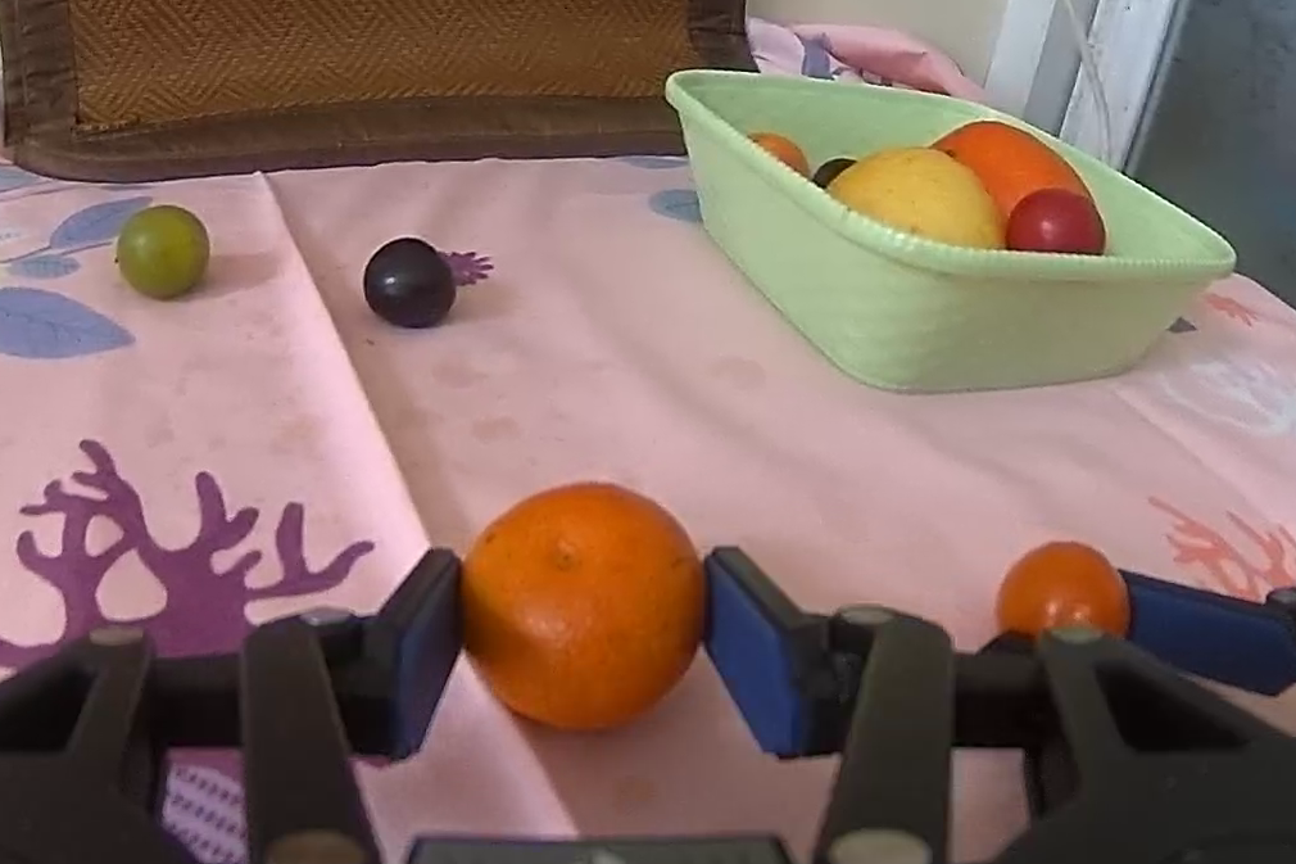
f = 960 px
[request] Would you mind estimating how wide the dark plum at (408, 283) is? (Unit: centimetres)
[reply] 2.5 centimetres
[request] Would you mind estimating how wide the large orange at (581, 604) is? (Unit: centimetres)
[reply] 3.5 centimetres
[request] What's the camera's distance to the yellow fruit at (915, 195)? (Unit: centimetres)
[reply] 24.7 centimetres
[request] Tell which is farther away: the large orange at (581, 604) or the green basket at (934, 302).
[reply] the green basket
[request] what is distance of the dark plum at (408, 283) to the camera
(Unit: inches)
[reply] 9.9 inches
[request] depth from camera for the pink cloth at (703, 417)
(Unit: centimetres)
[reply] 23.9 centimetres
